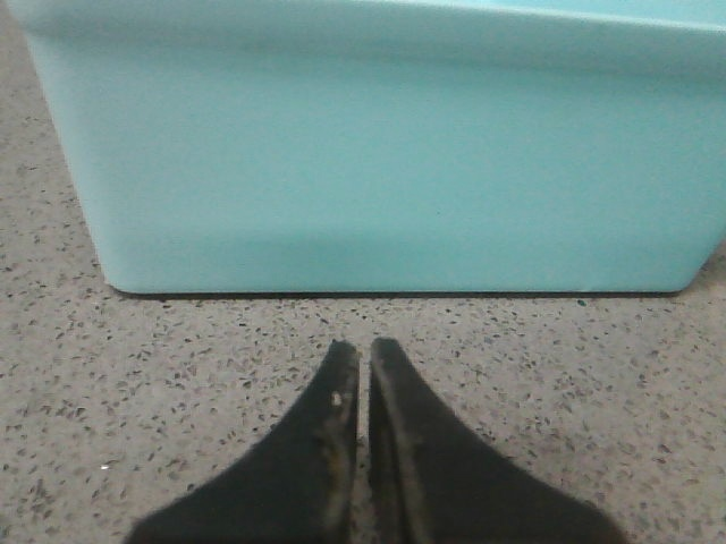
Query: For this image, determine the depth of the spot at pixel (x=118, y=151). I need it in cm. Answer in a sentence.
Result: Judging by eye, the spot at pixel (x=118, y=151) is 15.2 cm from the camera.
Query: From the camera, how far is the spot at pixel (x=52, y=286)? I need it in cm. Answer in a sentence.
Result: The scene depth at the spot at pixel (x=52, y=286) is 19.1 cm.
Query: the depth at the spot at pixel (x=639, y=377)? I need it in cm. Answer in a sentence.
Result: Relative to the camera, the spot at pixel (x=639, y=377) sits at a depth of 19.1 cm.
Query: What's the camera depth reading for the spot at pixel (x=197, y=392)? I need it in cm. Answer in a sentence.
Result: The depth of the spot at pixel (x=197, y=392) is 16.3 cm.
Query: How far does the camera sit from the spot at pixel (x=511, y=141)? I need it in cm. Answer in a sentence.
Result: The camera sees the spot at pixel (x=511, y=141) at a depth of 16.7 cm.
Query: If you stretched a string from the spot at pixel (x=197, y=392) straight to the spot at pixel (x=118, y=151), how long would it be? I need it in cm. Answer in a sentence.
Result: From the spot at pixel (x=197, y=392) to the spot at pixel (x=118, y=151) it is 7.1 cm.
